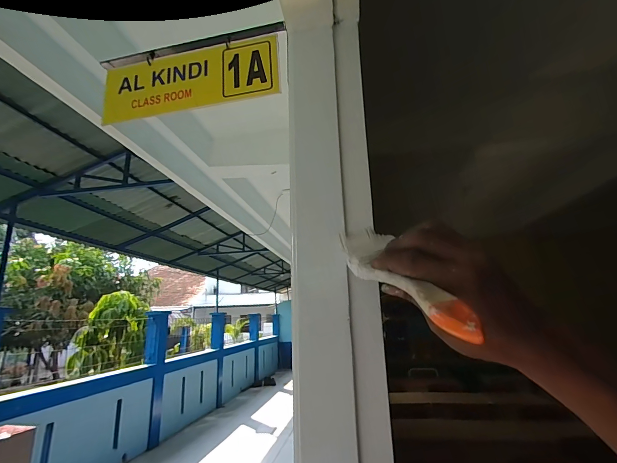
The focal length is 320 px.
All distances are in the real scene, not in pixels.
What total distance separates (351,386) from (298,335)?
0.08m

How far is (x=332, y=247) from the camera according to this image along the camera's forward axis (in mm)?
379

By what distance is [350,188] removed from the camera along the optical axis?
0.40m

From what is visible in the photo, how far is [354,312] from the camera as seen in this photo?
364 mm

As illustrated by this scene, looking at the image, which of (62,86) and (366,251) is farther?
(62,86)

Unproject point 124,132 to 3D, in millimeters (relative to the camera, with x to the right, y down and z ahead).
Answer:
(-1403, -754, 2424)

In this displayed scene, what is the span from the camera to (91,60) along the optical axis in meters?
1.93

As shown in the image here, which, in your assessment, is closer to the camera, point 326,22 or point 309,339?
point 309,339

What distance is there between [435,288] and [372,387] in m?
0.16

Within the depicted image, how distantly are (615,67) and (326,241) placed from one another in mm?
440

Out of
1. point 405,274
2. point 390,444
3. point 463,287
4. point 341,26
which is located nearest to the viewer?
point 463,287

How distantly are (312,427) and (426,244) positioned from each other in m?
0.23

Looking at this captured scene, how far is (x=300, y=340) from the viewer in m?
0.36

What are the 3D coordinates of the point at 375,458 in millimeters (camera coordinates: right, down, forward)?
(68, 230, 323)

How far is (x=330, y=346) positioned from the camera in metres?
0.35

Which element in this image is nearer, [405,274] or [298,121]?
[405,274]

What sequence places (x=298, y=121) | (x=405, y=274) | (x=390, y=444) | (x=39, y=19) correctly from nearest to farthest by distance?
1. (x=405, y=274)
2. (x=390, y=444)
3. (x=298, y=121)
4. (x=39, y=19)

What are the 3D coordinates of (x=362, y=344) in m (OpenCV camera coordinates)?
(0.060, 0.125, 0.354)

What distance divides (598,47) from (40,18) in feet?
7.59

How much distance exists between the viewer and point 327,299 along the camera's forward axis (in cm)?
36.6

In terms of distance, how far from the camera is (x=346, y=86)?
0.44 meters

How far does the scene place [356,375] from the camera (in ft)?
1.14

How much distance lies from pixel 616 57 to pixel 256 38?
0.50 m
